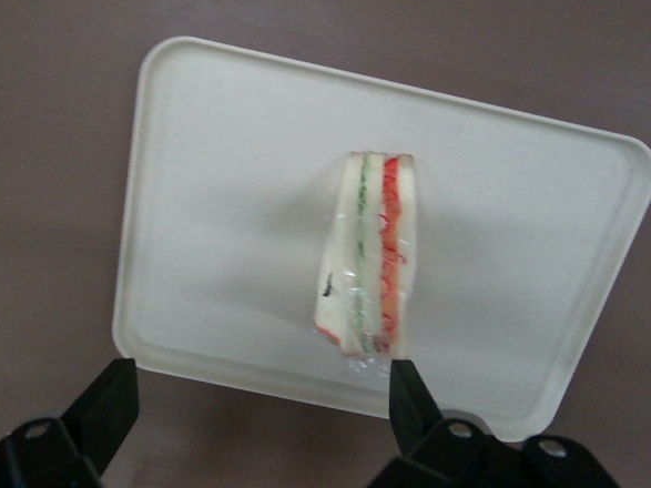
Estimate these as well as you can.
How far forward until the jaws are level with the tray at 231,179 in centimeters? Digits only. 17.5
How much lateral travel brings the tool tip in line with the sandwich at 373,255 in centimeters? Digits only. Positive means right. 5.8
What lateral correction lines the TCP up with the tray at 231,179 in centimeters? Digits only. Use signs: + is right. -3.8
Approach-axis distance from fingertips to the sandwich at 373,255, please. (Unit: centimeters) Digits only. 10.4
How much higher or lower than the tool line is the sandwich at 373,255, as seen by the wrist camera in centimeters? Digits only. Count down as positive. -1.8
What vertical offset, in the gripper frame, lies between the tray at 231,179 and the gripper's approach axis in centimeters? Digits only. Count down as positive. -6.1
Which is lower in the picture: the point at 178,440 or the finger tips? the point at 178,440
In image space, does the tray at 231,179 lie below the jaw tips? no
